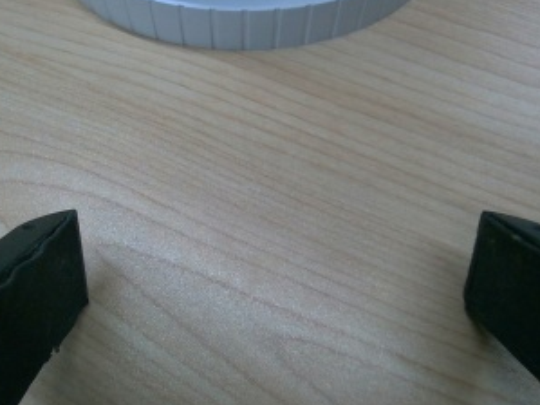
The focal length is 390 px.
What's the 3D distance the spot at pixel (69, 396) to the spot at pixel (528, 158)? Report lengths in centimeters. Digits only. 13.4
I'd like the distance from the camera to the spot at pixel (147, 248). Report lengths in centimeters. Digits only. 9.7
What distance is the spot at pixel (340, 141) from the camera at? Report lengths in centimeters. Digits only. 11.6
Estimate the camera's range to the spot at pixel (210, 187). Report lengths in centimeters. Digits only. 10.6
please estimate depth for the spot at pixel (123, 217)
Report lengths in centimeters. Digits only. 10.1
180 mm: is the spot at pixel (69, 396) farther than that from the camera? No
